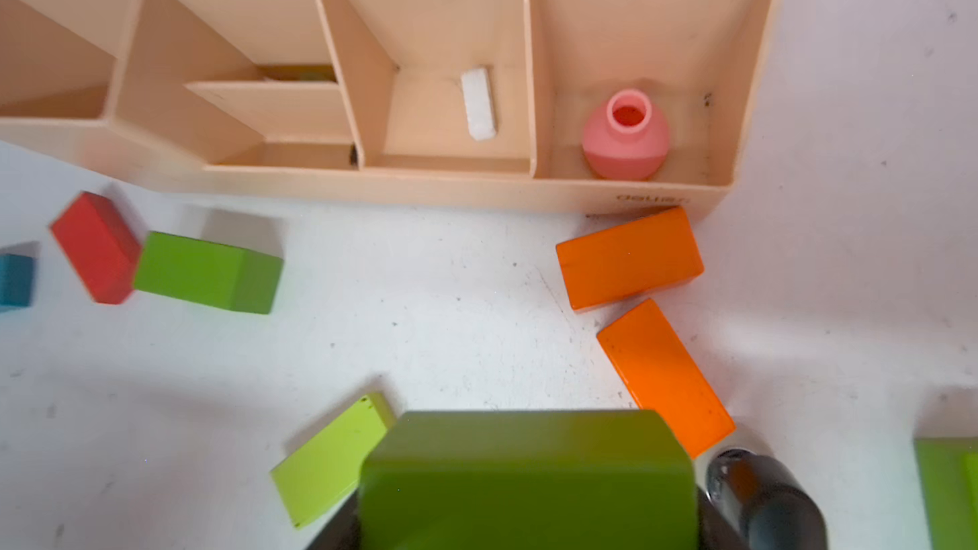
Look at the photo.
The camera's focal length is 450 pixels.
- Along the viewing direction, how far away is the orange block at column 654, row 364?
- 18.7 centimetres
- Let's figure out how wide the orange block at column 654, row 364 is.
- 2.8 centimetres
